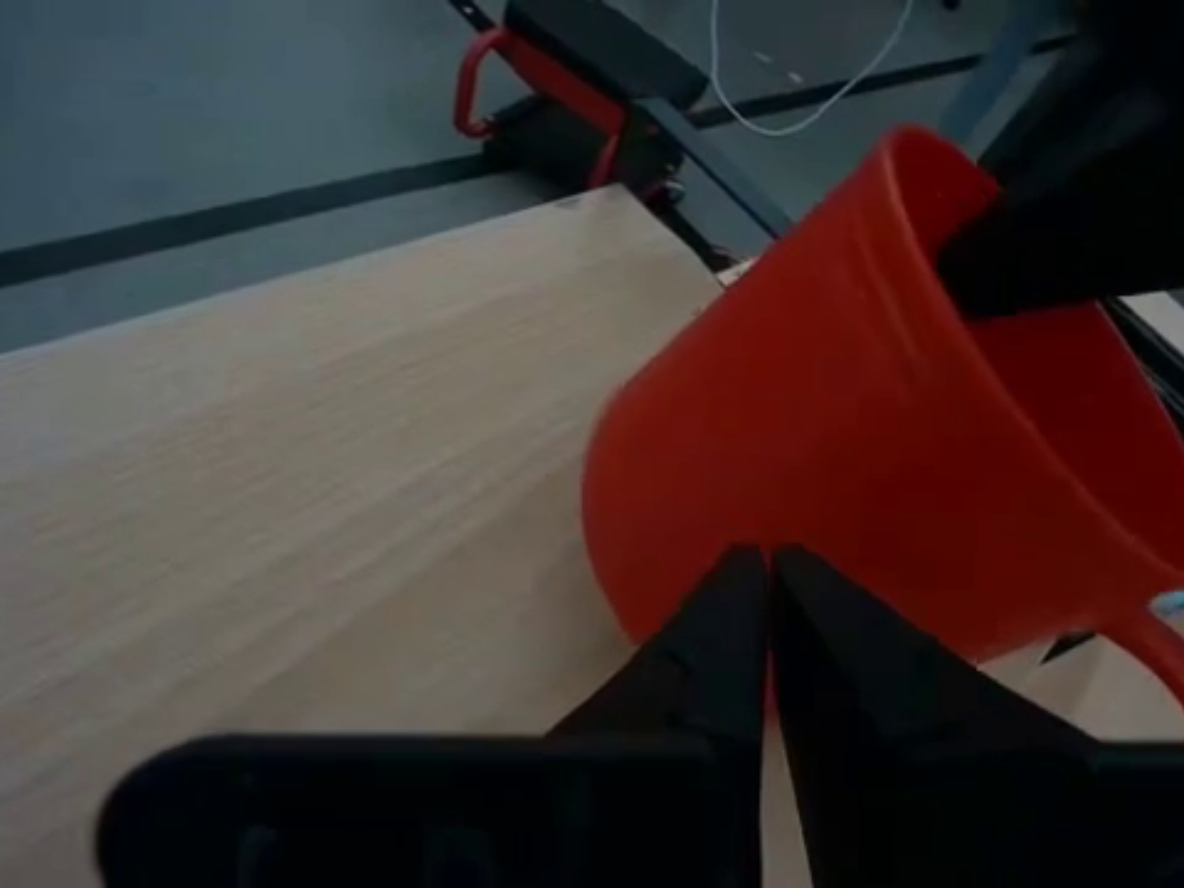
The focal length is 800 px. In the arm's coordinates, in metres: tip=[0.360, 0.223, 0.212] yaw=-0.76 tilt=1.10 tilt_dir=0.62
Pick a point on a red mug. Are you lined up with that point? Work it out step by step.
Red mug: pixel (928, 442)
Spot straight below the gripper: (629, 773)
Gap right in the picture ≈ 0.015 m
Gap up in the picture ≈ 0.016 m
Picture right, in the arm's axes = (cos(yaw), sin(yaw)) = (cos(-0.76), sin(-0.76)) = (0.725, -0.689)
Picture up, in the arm's axes = (-sin(yaw), cos(yaw)) = (0.689, 0.725)
Move = gap right × picture right + gap up × picture up = 0.015 × (0.725, -0.689) + 0.016 × (0.689, 0.725) = (0.022, 0.001) m
Goal = tip + move = (0.360, 0.223) + (0.022, 0.001) = (0.382, 0.224) m
Distance to move = √(0.022² + 0.001²) = 0.022 m
Lined up (within 0.02 m)? 0.022 ≥ 0.02, so no
